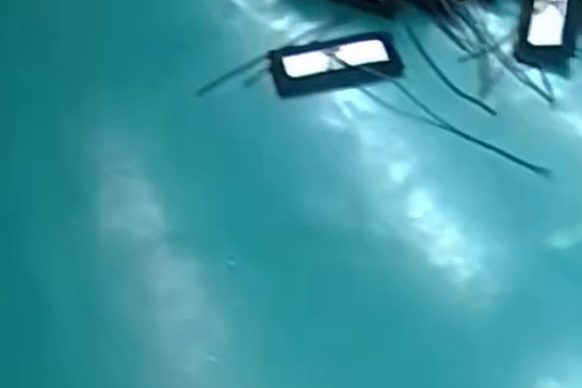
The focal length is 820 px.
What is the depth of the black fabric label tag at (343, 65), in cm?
46.9
